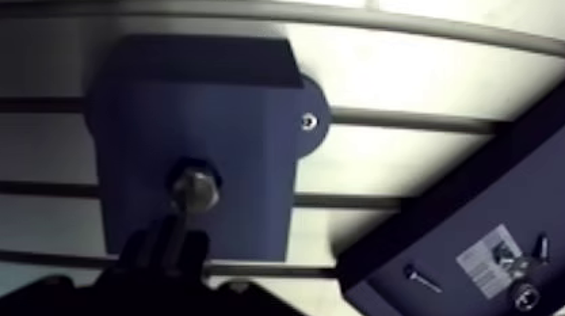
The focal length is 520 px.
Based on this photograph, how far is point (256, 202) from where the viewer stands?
0.20m

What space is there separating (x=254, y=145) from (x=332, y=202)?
4.45 inches

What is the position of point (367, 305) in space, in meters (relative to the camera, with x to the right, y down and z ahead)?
(0.048, 0.082, 0.279)

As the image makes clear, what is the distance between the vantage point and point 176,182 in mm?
180

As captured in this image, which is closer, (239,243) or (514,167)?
(239,243)

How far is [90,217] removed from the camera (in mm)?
276

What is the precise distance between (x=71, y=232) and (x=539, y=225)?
28.2 cm

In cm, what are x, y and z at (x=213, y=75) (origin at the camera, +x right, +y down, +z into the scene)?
(-2.4, -2.9, 18.2)

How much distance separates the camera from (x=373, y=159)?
0.27 metres

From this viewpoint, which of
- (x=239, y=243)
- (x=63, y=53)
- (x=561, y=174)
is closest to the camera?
(x=239, y=243)

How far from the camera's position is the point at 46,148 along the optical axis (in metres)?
0.25

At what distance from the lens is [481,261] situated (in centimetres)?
30.0

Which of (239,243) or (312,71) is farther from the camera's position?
(312,71)

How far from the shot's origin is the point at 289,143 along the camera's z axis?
0.606 ft

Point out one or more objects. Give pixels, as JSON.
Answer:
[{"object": "screw", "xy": [308, 121]}]

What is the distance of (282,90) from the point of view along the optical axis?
0.576 feet

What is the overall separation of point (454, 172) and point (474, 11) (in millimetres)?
89
